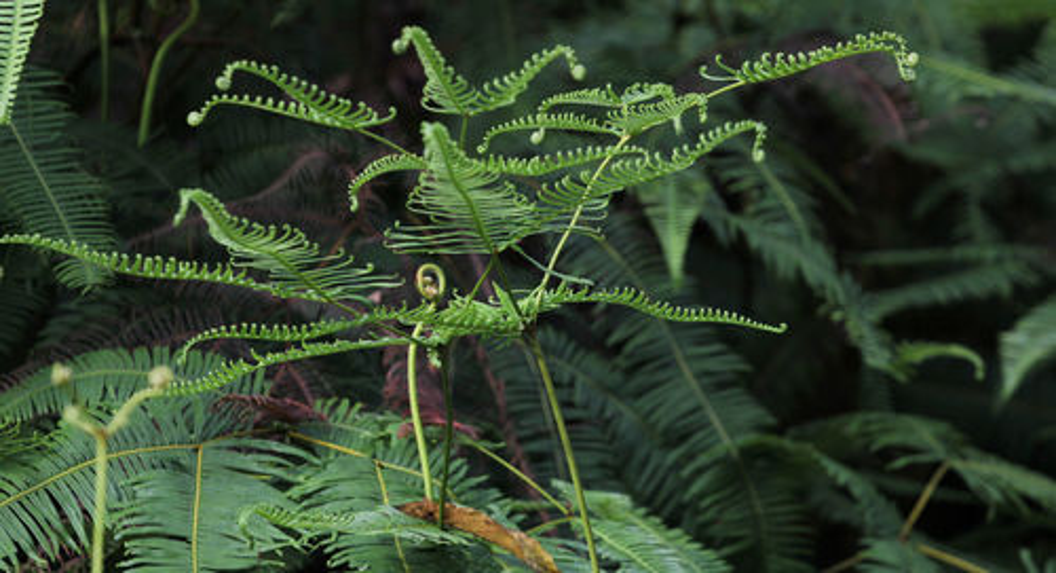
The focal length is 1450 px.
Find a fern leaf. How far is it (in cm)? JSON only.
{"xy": [655, 307], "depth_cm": 110.6}
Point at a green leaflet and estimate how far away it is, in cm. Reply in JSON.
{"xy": [284, 254], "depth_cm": 102.1}
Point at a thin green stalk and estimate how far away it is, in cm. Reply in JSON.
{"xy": [446, 434], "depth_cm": 114.0}
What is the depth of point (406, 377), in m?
1.45
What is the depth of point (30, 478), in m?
1.21
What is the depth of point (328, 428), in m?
1.34
